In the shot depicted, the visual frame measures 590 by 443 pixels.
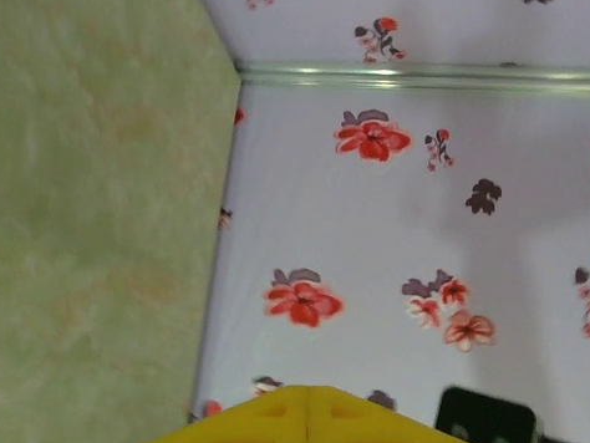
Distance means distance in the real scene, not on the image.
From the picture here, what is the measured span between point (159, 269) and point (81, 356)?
0.151 metres

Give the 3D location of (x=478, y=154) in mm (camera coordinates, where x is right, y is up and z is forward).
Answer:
(281, 102, 743)

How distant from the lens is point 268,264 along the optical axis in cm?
75.7

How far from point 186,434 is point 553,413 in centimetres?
72.2

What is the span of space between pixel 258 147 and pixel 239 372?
0.355 metres

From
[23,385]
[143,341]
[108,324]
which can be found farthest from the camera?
[143,341]

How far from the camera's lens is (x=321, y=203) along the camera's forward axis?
766mm

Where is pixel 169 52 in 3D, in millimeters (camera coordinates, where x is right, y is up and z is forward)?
(-138, 186, 542)

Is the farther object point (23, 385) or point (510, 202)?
point (510, 202)

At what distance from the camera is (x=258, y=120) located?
2.670 feet

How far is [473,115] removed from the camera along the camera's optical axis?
0.757 m

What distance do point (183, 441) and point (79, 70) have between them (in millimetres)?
388

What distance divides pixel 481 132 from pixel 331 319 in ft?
1.202

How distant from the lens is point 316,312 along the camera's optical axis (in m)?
0.729

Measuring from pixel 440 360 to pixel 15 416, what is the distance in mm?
532

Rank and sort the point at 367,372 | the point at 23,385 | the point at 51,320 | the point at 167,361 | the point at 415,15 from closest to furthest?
the point at 23,385 < the point at 51,320 < the point at 167,361 < the point at 415,15 < the point at 367,372

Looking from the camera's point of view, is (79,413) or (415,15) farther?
(415,15)

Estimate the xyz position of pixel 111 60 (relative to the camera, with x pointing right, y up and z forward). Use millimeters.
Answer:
(-162, 142, 434)

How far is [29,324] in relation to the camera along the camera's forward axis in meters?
0.356

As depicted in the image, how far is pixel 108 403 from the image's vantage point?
0.469 m

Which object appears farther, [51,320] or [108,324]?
[108,324]

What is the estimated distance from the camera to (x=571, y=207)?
0.705m

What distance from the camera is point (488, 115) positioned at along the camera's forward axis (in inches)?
29.63
